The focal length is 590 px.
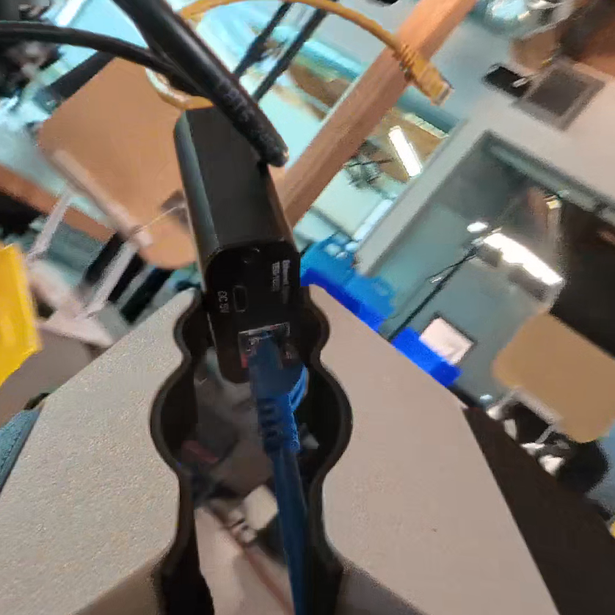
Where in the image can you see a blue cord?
(282,426)

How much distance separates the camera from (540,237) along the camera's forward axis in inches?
167.52

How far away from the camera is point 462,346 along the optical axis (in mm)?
2861

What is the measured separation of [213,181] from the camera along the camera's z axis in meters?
0.13

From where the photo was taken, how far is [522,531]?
0.07m

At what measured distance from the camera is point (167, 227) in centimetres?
76.9

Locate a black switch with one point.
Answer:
(240, 243)

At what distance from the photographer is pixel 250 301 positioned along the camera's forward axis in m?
0.13

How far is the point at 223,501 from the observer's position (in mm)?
676

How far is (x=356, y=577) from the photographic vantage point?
0.223ft
